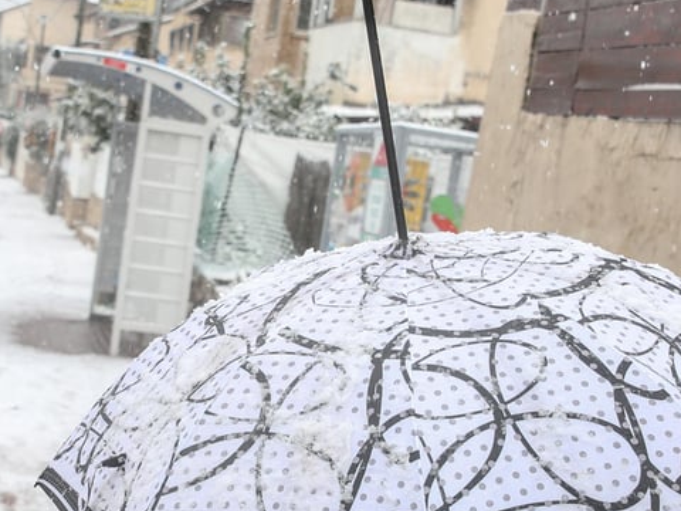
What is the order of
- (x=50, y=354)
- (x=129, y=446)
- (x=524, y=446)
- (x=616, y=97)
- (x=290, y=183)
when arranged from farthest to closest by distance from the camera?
(x=290, y=183) > (x=50, y=354) > (x=616, y=97) > (x=129, y=446) > (x=524, y=446)

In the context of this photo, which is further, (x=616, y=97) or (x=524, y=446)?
(x=616, y=97)

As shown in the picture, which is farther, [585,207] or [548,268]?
[585,207]

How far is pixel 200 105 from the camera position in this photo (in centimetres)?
1292

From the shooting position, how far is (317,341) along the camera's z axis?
1.91 metres

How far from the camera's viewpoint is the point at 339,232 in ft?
39.2

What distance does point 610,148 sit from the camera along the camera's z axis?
5793mm

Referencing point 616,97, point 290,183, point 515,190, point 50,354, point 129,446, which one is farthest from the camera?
point 290,183

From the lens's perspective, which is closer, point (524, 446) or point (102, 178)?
point (524, 446)

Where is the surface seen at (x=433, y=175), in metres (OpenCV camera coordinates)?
(0.74, -0.64, 10.33)

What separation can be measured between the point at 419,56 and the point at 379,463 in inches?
925

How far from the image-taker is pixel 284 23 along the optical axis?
33.4 meters

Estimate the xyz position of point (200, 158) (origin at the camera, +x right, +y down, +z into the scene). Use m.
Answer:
(-1.43, -0.99, 13.10)

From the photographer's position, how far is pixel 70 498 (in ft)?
7.08

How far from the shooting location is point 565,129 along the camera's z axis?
20.7 feet

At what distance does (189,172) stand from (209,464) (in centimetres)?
1143

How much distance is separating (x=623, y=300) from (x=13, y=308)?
14.0 m

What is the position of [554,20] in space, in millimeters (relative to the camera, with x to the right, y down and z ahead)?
(1078, -1189, 6623)

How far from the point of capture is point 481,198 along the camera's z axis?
7.42 meters

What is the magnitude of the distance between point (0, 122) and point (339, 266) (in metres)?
43.3

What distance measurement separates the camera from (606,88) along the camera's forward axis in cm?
595

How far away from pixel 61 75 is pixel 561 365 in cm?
1235

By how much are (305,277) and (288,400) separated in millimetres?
372
